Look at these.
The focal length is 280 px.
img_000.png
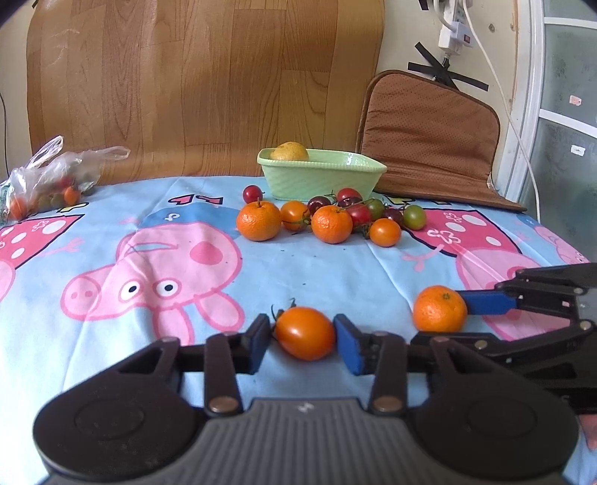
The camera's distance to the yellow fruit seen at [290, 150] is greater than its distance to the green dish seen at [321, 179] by 0.068 m.
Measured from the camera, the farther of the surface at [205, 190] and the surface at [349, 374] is the surface at [205, 190].
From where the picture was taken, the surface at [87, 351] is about 0.128 m away.
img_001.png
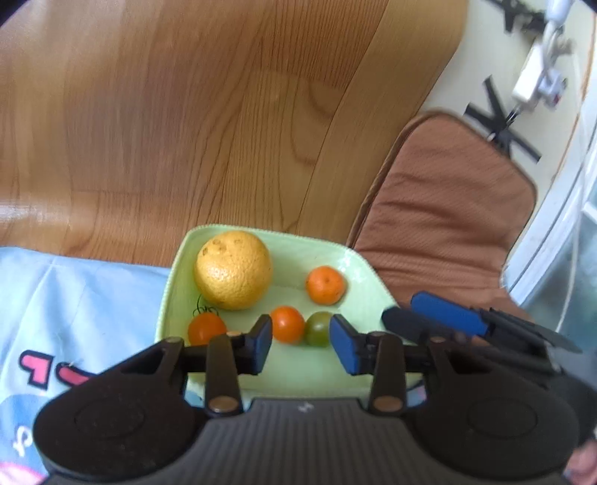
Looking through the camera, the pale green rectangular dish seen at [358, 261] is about 0.275 m away.
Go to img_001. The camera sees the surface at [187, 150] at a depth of 0.233 m.
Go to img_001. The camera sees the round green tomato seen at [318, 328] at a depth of 0.211 m.
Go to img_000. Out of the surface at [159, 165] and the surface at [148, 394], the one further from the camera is the surface at [159, 165].
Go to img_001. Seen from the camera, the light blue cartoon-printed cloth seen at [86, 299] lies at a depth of 0.178 m.
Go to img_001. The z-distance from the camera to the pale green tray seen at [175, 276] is 0.175 m.
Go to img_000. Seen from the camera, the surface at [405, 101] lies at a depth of 0.462 m.
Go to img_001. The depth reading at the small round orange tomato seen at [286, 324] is 0.208 m.
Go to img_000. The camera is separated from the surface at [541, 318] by 0.183 m.
